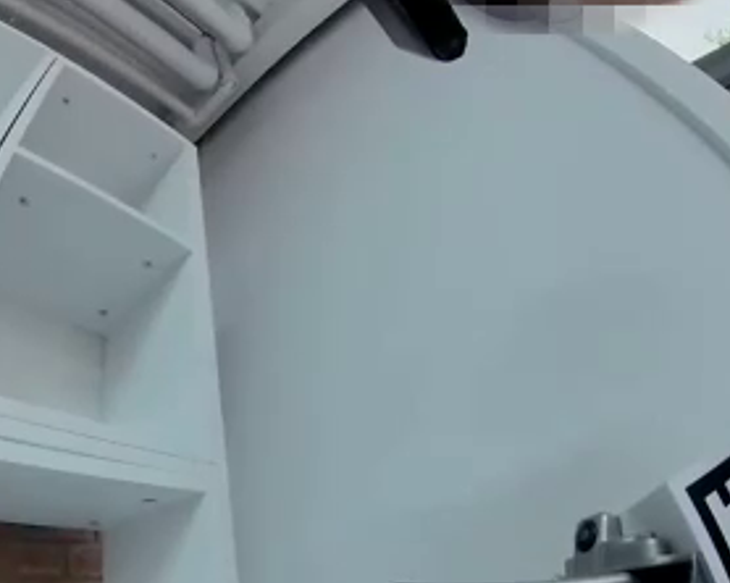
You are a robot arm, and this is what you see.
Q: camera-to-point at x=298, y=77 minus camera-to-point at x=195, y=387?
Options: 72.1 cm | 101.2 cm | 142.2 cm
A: 101.2 cm
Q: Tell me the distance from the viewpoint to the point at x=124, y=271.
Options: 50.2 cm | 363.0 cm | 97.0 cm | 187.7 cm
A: 50.2 cm
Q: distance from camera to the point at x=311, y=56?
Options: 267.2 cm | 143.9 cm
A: 143.9 cm
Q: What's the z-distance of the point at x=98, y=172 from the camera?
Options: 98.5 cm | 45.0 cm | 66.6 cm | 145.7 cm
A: 66.6 cm
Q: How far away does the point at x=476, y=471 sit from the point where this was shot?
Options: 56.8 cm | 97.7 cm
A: 56.8 cm
